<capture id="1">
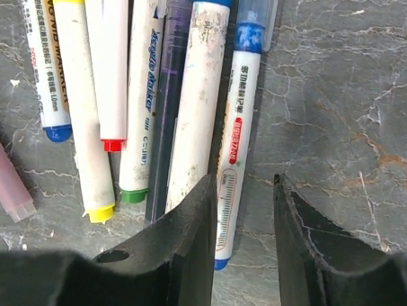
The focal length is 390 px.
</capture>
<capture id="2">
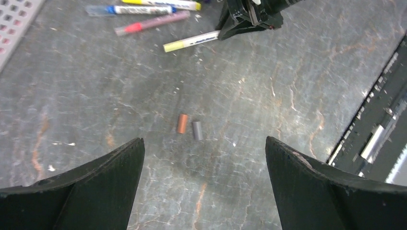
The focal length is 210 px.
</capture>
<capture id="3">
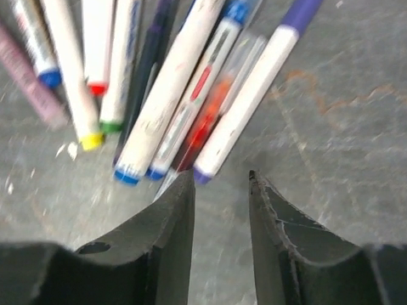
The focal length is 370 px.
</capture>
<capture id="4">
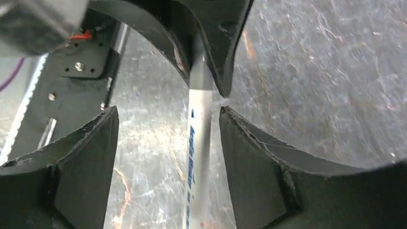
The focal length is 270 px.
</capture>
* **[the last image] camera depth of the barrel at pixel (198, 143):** 15 cm
